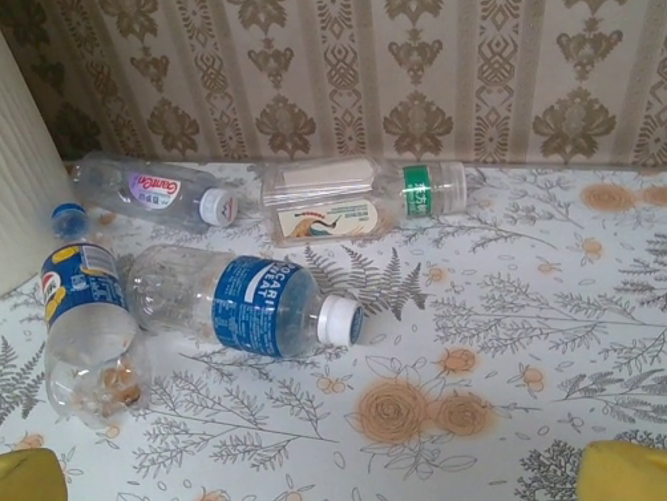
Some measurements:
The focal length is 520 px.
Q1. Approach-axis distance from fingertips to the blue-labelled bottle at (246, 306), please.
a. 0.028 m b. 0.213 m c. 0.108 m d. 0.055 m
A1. b

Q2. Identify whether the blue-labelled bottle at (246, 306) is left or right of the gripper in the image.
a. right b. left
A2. b

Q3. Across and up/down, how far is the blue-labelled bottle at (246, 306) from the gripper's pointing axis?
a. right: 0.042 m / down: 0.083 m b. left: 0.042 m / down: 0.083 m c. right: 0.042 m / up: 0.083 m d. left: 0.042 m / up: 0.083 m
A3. b

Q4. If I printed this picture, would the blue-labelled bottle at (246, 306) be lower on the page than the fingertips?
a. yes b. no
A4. b

